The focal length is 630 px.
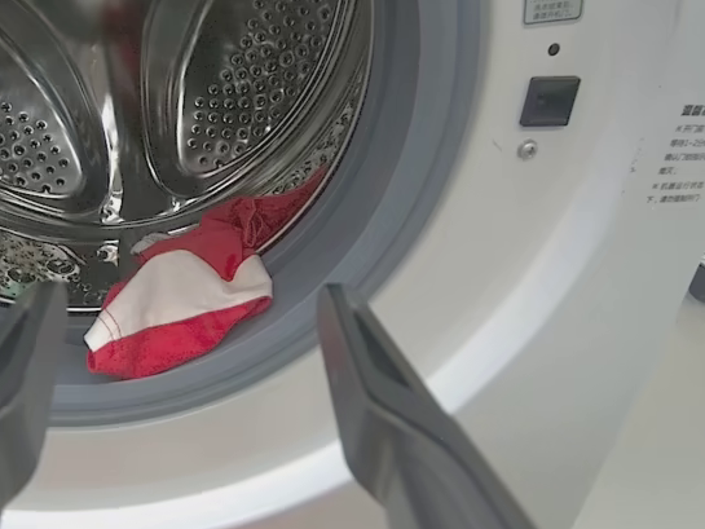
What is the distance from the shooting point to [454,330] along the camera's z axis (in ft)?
1.085

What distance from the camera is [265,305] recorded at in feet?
1.040

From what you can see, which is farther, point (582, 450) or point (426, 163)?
point (582, 450)

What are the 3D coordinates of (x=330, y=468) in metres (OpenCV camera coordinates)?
(-0.013, 0.112, 0.355)

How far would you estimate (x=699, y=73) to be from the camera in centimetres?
28.5

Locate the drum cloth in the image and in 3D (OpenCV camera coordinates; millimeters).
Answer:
(176, 320), at (-85, 28, 300)

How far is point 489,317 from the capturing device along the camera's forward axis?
0.331m

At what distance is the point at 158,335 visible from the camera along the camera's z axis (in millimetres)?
298

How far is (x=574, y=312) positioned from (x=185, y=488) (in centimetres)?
22.3

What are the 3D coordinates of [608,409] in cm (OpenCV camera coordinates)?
(13.7, 8.0, 39.0)

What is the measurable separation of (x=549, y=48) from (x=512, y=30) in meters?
0.019

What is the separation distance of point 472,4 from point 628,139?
9.0cm

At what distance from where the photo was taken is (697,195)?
32.1 centimetres

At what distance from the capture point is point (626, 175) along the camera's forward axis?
30.2 cm

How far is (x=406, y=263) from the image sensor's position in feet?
1.044

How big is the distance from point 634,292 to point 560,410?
0.262 ft
